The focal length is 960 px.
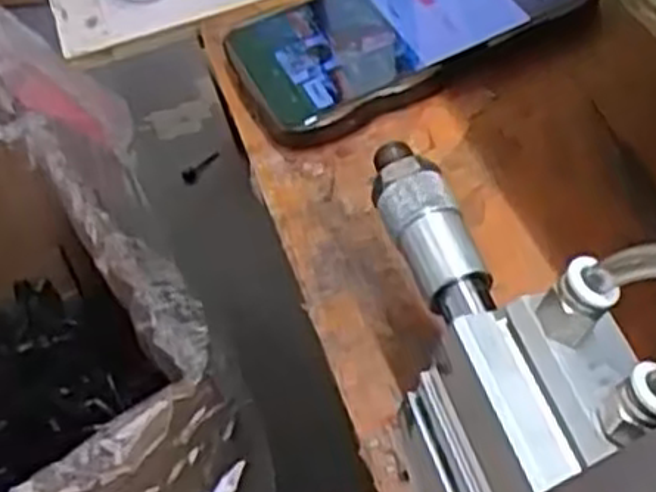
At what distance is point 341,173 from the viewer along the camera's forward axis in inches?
15.91

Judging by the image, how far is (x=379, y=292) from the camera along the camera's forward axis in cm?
37.2

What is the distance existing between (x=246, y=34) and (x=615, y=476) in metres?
0.30

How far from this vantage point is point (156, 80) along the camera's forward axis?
4.613 ft

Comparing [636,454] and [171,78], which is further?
[171,78]

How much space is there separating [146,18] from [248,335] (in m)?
0.85

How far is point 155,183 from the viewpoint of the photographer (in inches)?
53.69

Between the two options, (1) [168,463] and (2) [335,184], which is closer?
(2) [335,184]

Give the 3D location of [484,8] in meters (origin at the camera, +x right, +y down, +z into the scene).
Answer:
(0.072, -0.110, 0.433)

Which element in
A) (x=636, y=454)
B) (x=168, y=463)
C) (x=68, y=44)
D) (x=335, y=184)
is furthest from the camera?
(x=168, y=463)

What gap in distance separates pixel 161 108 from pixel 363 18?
3.463ft

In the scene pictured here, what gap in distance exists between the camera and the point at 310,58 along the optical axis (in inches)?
16.83

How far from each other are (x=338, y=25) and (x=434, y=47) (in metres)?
0.05

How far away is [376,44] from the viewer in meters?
0.42

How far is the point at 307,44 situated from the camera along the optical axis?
1.413 ft

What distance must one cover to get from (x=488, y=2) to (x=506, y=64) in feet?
0.12

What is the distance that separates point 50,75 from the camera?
1.07 meters

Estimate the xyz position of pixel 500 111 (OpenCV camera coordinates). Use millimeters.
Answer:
(74, -58, 409)

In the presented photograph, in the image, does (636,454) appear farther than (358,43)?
No

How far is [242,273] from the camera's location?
134.5 centimetres

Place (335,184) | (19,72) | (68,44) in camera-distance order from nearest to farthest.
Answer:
(335,184) → (68,44) → (19,72)

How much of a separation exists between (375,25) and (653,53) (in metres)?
0.12

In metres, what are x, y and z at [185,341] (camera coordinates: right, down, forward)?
(-0.096, 0.064, 0.684)
